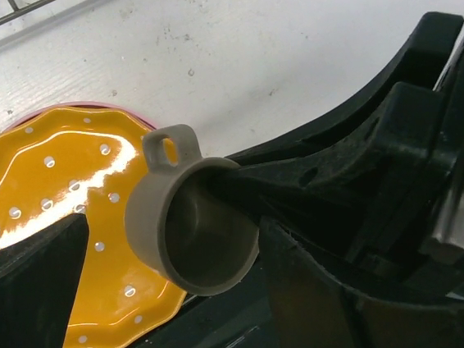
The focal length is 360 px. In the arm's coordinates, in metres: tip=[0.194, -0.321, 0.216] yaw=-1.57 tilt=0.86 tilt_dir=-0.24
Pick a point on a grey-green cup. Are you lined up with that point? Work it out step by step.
Grey-green cup: pixel (191, 226)
Going straight down, the gripper lands at: (168, 219)
Error right in the image ≈ 0.022 m
Error up in the image ≈ -0.011 m
Image right, in the arm's axes = (cos(yaw), sin(yaw)) = (cos(-1.57), sin(-1.57)) = (0.001, -1.000)
Image up, in the arm's axes = (-sin(yaw), cos(yaw)) = (1.000, 0.001)
Move = error right · image right + error up · image up = 0.022 · (0.001, -1.000) + (-0.011) · (1.000, 0.001) = (-0.011, -0.022) m
New position = tip + move = (0.194, -0.321) + (-0.011, -0.022) = (0.183, -0.343) m
Length of the move = √((-0.011)² + (-0.022)²) = 0.025 m
Lined up (within 0.02 m)? 0.025 ≥ 0.02, so no
